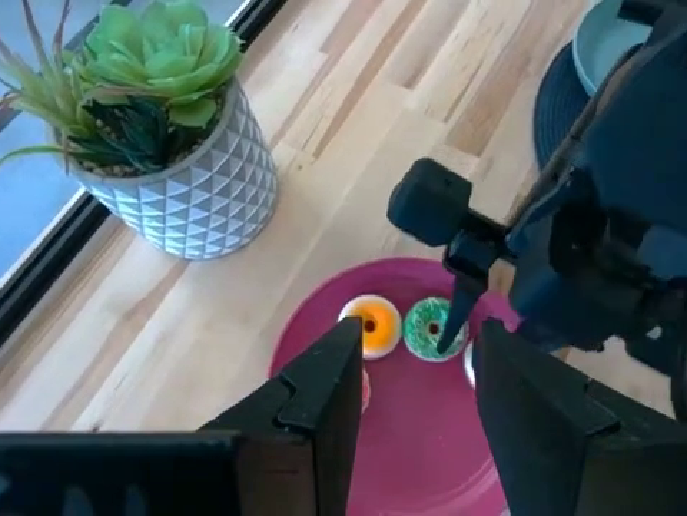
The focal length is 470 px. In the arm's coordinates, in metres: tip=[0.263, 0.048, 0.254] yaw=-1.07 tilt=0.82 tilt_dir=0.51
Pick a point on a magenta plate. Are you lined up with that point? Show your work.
Magenta plate: pixel (425, 473)
Spot straight below the gripper: (402, 449)
Error right in the picture ≈ 0.016 m
Error up in the picture ≈ -0.016 m
Picture right, in the arm's axes = (cos(yaw), sin(yaw)) = (cos(-1.07), sin(-1.07)) = (0.480, -0.877)
Picture up, in the arm's axes = (-sin(yaw), cos(yaw)) = (0.877, 0.480)
Move = error right × picture right + error up × picture up = 0.016 × (0.480, -0.877) + (-0.016) × (0.877, 0.480) = (-0.006, -0.022) m
New position = tip + move = (0.263, 0.048) + (-0.006, -0.022) = (0.257, 0.026) m
Distance to move = √((-0.006)² + (-0.022)²) = 0.023 m
Lined up (within 0.02 m)? 0.023 ≥ 0.02, so no
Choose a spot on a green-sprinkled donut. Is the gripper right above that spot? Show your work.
Green-sprinkled donut: pixel (425, 320)
Spot straight below the gripper: (402, 449)
Error right in the picture ≈ 0.020 m
Error up in the picture ≈ 0.092 m
Picture right, in the arm's axes = (cos(yaw), sin(yaw)) = (cos(-1.07), sin(-1.07)) = (0.480, -0.877)
Picture up, in the arm's axes = (-sin(yaw), cos(yaw)) = (0.877, 0.480)
Move = error right × picture right + error up × picture up = 0.020 × (0.480, -0.877) + 0.092 × (0.877, 0.480) = (0.090, 0.027) m
New position = tip + move = (0.263, 0.048) + (0.090, 0.027) = (0.353, 0.075) m
Distance to move = √(0.090² + 0.027²) = 0.094 m
Lined up (within 0.02 m)? 0.094 ≥ 0.02, so no
